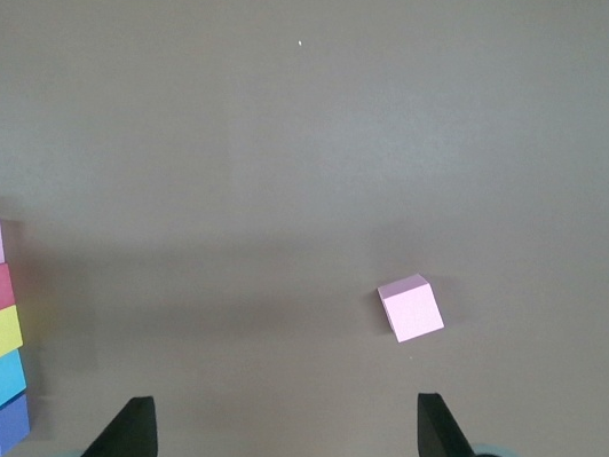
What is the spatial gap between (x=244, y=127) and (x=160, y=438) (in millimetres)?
461

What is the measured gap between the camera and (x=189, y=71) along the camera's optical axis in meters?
0.590

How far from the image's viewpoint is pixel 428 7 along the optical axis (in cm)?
57.0

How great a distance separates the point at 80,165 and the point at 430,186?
1.554 ft

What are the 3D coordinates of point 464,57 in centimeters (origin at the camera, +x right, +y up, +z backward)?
(20.8, 22.2, -57.3)

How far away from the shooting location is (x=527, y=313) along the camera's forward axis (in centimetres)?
60.0

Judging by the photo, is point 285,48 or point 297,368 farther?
point 297,368

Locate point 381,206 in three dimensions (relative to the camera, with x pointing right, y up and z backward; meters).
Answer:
(0.104, 0.029, -0.596)

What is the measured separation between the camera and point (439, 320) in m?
0.546

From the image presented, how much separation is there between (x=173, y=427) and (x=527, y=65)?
27.45 inches

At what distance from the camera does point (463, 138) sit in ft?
1.912

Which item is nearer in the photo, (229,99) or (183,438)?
(229,99)

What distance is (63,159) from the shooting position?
1.995 ft

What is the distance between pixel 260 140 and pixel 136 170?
6.79 inches

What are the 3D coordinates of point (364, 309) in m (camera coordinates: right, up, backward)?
(0.083, -0.113, -0.610)

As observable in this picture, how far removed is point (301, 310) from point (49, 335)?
36.2 cm

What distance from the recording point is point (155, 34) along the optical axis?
58.7 centimetres

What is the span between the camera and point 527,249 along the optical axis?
1.944ft

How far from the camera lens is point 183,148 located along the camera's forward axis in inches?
23.62

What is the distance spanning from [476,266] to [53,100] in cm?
61.3
